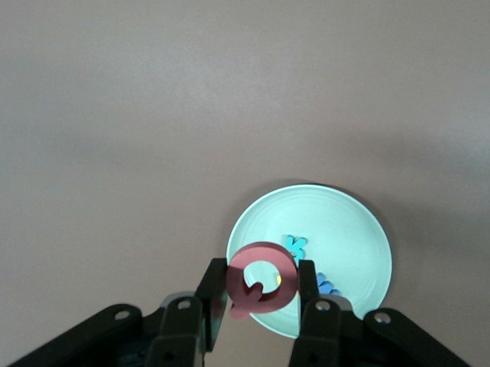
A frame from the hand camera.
Q: Camera-wise, the mint plate or the red round letter, which is closer?
A: red round letter
Q: Could you tell me the width of the red round letter in mm? Leave out the unit.
A: 32
